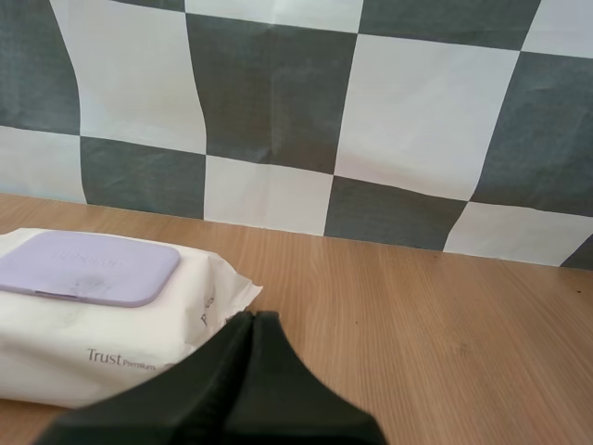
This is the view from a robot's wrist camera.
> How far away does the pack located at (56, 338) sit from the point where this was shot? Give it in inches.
~8.0 inches
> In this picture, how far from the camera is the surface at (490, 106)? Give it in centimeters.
~36.0 centimeters
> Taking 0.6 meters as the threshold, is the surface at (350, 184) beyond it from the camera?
No
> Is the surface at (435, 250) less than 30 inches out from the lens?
Yes
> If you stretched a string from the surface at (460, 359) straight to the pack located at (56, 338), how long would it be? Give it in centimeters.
~30.3 centimeters
